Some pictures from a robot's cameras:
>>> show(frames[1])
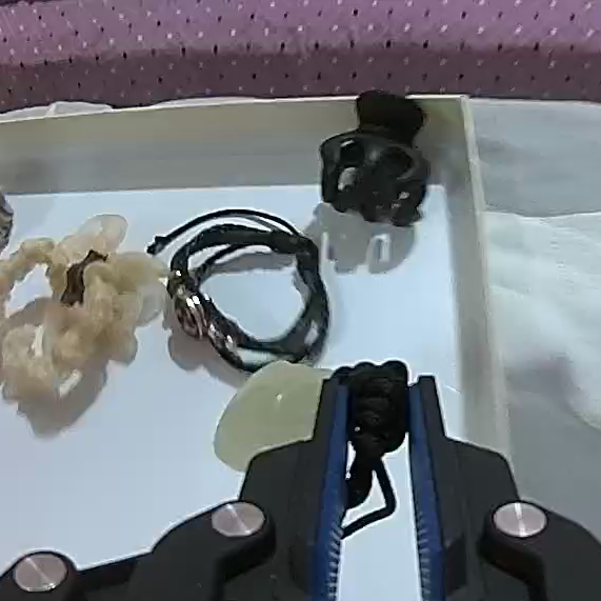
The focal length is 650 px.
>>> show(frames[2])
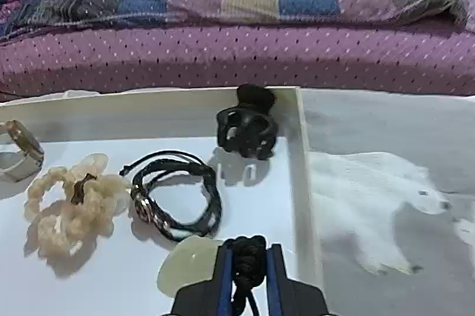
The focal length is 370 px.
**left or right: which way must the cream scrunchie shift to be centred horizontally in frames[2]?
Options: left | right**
right

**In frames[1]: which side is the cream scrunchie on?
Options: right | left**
left

